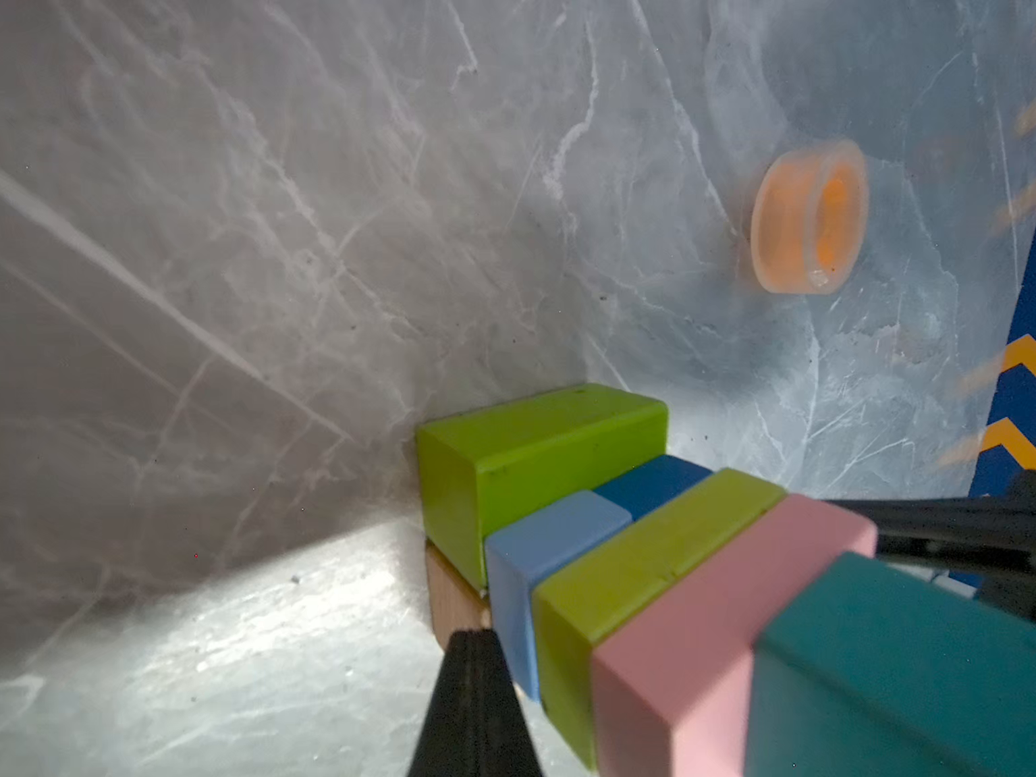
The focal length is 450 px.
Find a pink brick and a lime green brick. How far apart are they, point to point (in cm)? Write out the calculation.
Pink brick: at (673, 665), depth ≈ 6.5 cm
Lime green brick: at (587, 600), depth ≈ 7.7 cm
Gap in the image plane ≈ 1.0 cm
Depth gap = 7.7 - 6.5 = 1.2 cm
Total distance = √(gap in the image plane² + depth gap²) = √(1.0² + 1.2²) = 1.6 cm
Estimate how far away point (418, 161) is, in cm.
10.3
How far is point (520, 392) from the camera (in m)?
0.132
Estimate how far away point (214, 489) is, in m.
0.094
